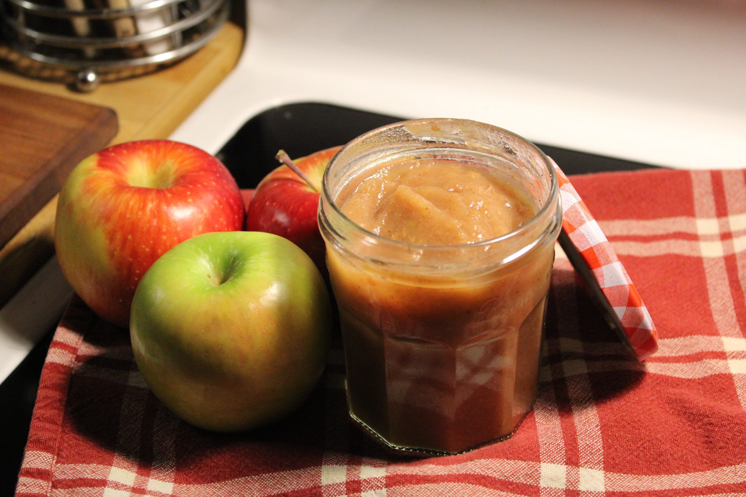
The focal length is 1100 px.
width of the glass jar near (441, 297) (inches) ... 3
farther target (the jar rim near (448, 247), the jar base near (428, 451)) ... jar base
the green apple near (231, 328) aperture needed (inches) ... 3
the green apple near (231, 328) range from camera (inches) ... 15
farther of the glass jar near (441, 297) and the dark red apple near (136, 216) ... dark red apple
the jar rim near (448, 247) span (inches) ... 3
